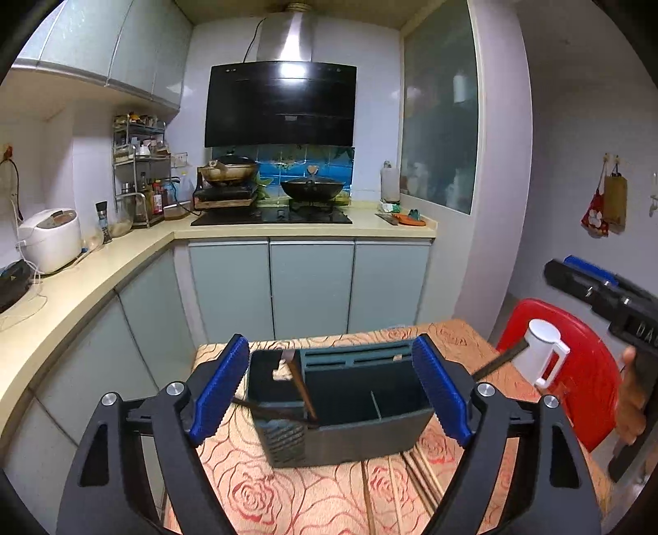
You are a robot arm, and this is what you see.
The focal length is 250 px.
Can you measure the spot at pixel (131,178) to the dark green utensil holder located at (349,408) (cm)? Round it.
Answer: I get 138 centimeters.
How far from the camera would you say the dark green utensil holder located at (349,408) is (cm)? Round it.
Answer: I'd say 28 centimeters.
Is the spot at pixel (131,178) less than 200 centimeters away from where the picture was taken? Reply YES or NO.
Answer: YES
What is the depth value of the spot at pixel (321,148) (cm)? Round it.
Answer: It's about 140 centimeters away.
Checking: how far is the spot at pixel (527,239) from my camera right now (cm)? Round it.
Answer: 175 centimeters or so.
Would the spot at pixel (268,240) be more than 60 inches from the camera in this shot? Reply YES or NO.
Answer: NO
